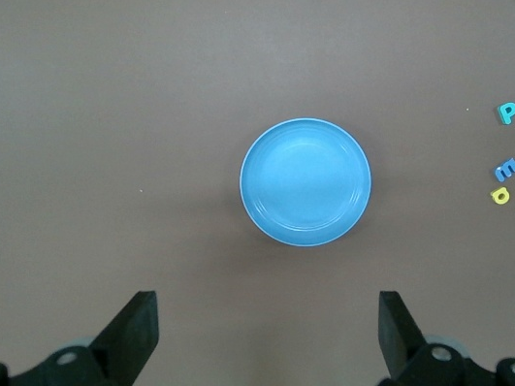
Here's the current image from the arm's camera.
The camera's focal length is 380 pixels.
Distance from the fingertips to the blue plate located at 305,181: 420 mm.
